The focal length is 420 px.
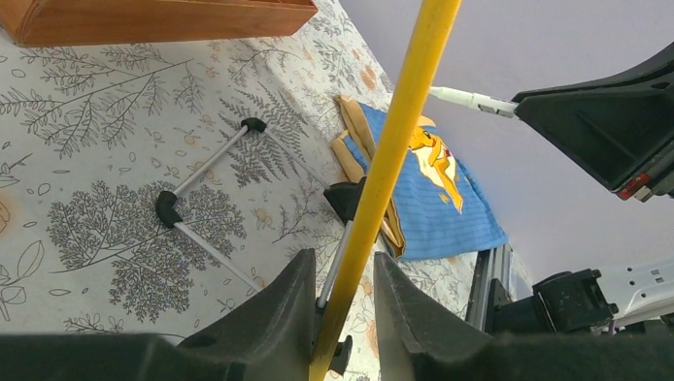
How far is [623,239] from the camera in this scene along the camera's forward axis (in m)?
0.80

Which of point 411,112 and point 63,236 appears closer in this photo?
point 411,112

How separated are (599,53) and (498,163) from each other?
0.26 metres

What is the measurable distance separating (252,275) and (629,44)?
74.3 centimetres

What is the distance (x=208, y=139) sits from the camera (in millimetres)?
337

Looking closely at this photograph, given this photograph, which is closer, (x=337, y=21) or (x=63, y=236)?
(x=63, y=236)

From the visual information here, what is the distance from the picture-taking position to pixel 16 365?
1.28 inches

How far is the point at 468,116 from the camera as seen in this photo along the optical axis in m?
0.82

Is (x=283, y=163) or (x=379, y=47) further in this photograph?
(x=379, y=47)

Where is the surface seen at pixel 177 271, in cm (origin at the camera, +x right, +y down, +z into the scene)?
(-9.8, 5.0, 25.8)

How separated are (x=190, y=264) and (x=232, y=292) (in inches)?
1.34

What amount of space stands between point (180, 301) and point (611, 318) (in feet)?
1.65

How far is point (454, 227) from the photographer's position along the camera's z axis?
64.4 cm

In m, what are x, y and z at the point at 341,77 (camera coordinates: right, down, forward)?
(0.007, -0.163, 0.610)

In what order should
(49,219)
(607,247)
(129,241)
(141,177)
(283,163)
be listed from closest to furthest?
(49,219)
(129,241)
(141,177)
(283,163)
(607,247)

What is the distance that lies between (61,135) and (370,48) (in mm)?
685

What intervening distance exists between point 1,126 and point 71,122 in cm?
3.5

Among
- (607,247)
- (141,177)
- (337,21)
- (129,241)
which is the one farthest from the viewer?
(607,247)

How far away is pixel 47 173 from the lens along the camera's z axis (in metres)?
0.23

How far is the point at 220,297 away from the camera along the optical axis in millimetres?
272

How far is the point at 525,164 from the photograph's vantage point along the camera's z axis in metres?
0.82

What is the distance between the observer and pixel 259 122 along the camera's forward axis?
393 mm

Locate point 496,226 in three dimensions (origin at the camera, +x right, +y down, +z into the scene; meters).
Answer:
(0.328, 0.074, 0.842)
